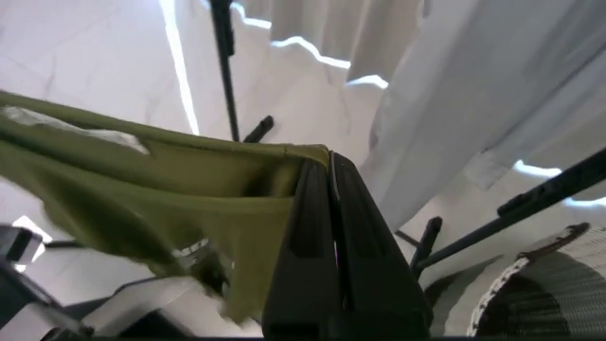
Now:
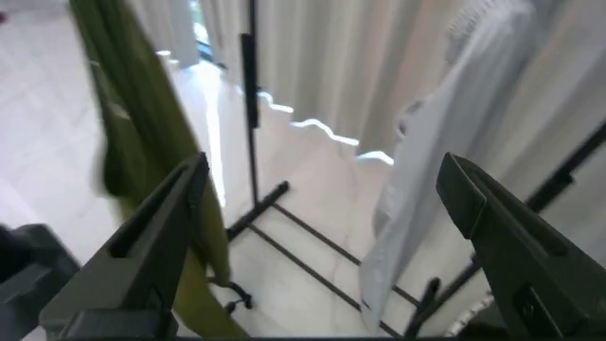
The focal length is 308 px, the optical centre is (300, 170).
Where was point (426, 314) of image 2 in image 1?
[430, 262]
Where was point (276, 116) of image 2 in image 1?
[250, 34]
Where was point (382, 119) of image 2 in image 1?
[380, 37]
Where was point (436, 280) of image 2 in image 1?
[438, 220]
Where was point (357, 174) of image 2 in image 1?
[350, 104]
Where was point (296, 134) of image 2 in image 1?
[277, 57]
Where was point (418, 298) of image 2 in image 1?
[419, 240]
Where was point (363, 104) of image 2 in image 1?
[357, 17]
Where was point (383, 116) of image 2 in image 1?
[381, 33]
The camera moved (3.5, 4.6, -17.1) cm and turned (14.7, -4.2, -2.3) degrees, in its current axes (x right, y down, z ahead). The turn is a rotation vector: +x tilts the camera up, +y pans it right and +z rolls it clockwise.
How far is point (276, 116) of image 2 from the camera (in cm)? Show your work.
Match in image 1: (250, 34)
Lens distortion: small
Corrected for the turn = (250, 34) rotated by (-14.7, 4.2, 2.3) degrees = (279, 120)
Disparity in y = 120 − 116 = 4 px, too small to triangulate
Depth by eye ≈ 174.0 cm
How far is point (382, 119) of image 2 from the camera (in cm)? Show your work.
Match in image 1: (380, 37)
Lens distortion: small
Corrected for the turn = (380, 37) rotated by (-14.7, 4.2, 2.3) degrees = (402, 125)
Disparity in x = 402 − 382 = 20 px
Pixels from centre = 402 − 300 = 102 px
Depth = (focal length × move right − pixels from centre × move ahead) / disparity = (308 × 3.5 − 102 × (-17.1)) / 20 = (1078 − (-1744.2)) / 20 = 2822.2 / 20 = 141.1 cm
